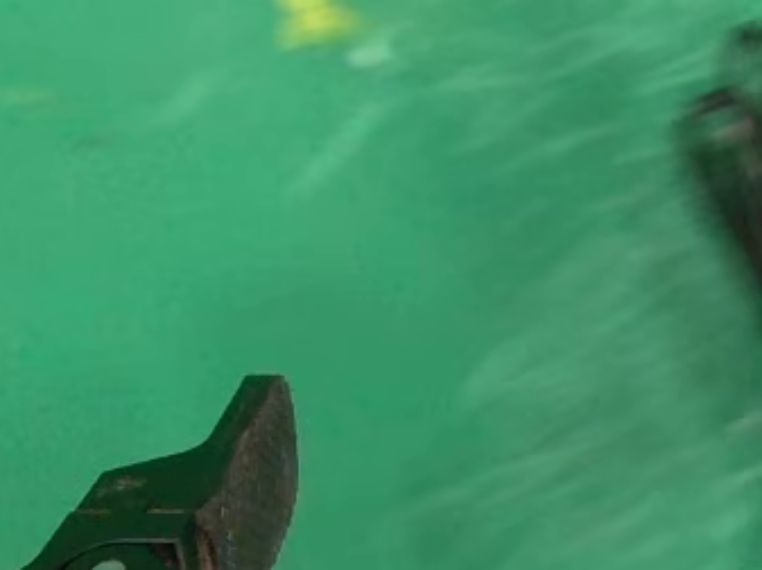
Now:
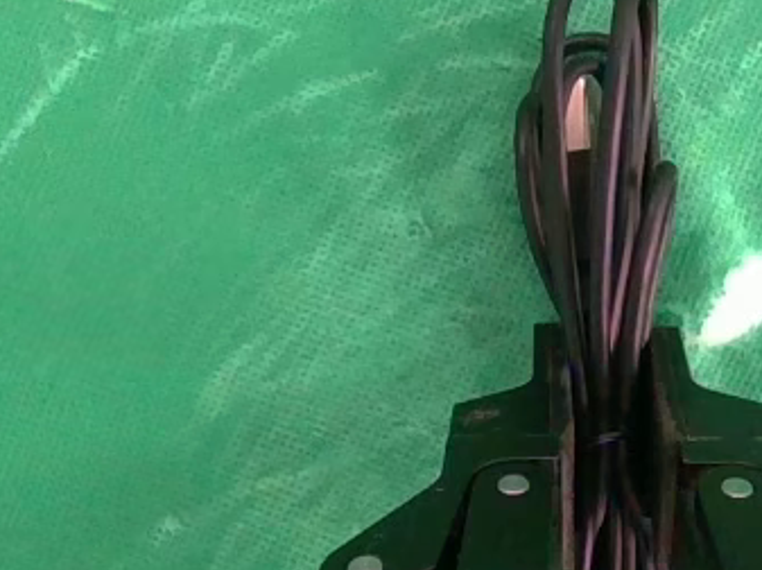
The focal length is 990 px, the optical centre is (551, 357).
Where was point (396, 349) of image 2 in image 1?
[628, 351]
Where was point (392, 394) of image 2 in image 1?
[624, 388]
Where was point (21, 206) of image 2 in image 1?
[321, 233]
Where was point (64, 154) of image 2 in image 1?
[356, 191]
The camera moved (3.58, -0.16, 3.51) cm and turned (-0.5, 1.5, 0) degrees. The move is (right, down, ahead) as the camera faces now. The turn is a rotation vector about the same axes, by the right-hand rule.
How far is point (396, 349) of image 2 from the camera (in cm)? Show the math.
In image 1: (628, 351)
Lens distortion: small
Without the rotation = (628, 351) rotated by (0.5, -1.5, 0) degrees = (602, 342)
Disparity in x = 602 − 396 = 206 px
Pixels from centre = 602 − 551 = 51 px
Depth = (focal length × move right − pixels from centre × move ahead) ÷ disparity = (990 × 3.58 − 51 × 3.51) ÷ 206 = (3544.2 − 179.01) ÷ 206 = 3365.19 ÷ 206 = 16.3 cm
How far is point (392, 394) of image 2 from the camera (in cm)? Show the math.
In image 1: (624, 388)
Lens distortion: small
Without the rotation = (624, 388) rotated by (0.5, -1.5, 0) degrees = (598, 379)
Disparity in x = 598 − 392 = 206 px
Pixels from centre = 598 − 551 = 47 px
Depth = (focal length × move right − pixels from centre × move ahead) ÷ disparity = (990 × 3.58 − 47 × 3.51) ÷ 206 = (3544.2 − 164.97) ÷ 206 = 3379.23 ÷ 206 = 16.4 cm
